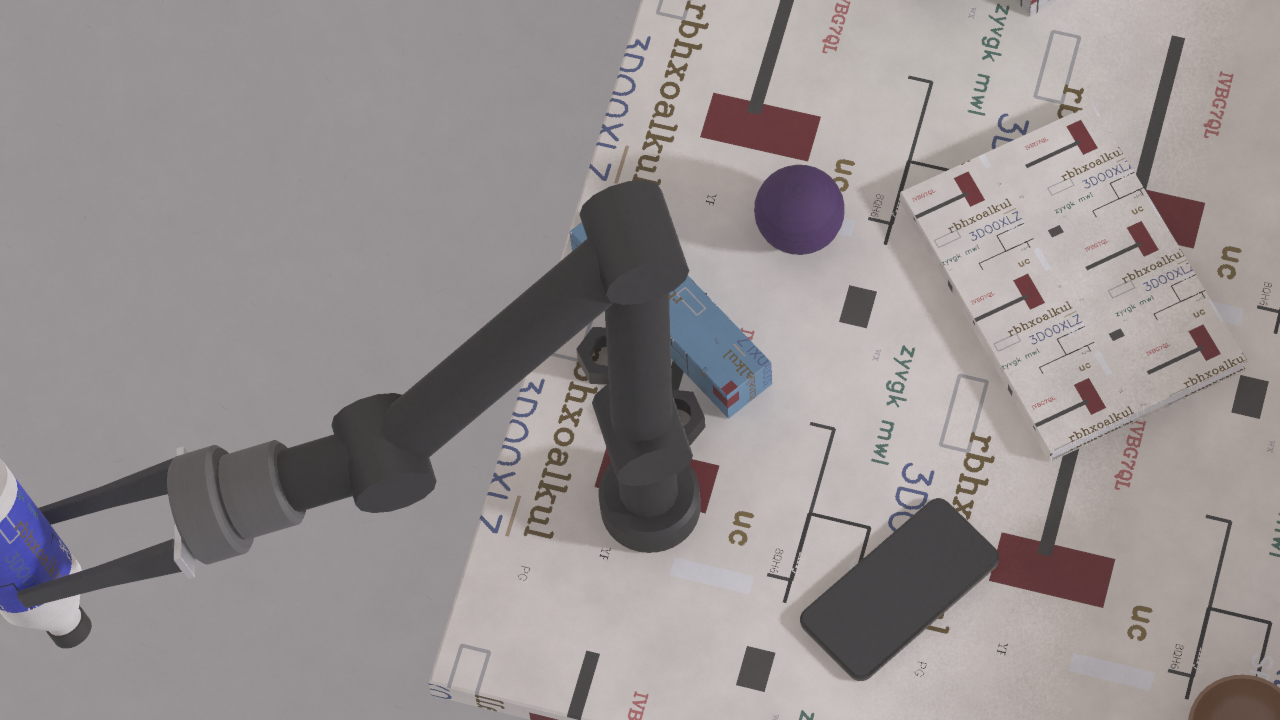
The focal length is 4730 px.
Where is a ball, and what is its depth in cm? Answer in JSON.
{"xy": [799, 209], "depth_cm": 357.0}
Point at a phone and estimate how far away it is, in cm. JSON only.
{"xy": [899, 589], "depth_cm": 350.1}
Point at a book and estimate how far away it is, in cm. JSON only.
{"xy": [1072, 282], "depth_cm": 358.9}
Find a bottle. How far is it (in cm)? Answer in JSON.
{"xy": [34, 566], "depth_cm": 326.2}
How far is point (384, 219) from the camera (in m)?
4.373
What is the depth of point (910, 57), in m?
3.694
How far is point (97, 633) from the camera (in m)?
4.215
